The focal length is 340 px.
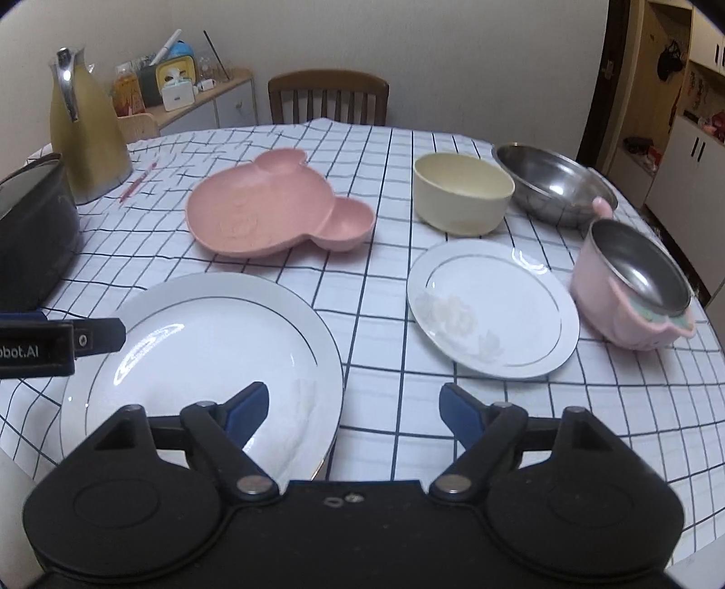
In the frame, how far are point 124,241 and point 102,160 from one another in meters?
0.229

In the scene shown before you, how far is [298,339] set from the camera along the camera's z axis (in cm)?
23.5

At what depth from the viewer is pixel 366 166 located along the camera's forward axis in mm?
452

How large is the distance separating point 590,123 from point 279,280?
317.5 centimetres

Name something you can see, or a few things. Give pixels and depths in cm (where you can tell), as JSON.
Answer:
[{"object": "small white plate", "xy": [494, 308], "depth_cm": 27.1}, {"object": "large white plate", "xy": [204, 358], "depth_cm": 22.7}, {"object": "yellow jug", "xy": [86, 132]}, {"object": "pink bear-shaped plate", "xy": [268, 209], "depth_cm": 36.9}, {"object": "pink steel-lined bowl", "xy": [635, 290], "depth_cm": 19.3}, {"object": "cream bowl", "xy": [462, 190]}]

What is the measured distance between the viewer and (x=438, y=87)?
97.8cm

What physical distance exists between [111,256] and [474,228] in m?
0.416

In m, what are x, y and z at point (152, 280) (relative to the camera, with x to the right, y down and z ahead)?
(-0.206, -0.028, 0.295)

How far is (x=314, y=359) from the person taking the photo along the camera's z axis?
0.222 meters

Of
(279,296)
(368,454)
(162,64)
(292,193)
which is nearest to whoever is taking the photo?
(368,454)

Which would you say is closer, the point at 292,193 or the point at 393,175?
the point at 292,193

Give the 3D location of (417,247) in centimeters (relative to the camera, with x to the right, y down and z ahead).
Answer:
(6.0, -6.1, 32.9)

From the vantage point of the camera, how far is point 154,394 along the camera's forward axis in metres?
0.199

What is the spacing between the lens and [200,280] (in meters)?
0.261

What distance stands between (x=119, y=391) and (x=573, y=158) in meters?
1.518

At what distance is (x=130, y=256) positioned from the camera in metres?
0.323

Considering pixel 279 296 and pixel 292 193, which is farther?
pixel 292 193

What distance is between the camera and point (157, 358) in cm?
22.1
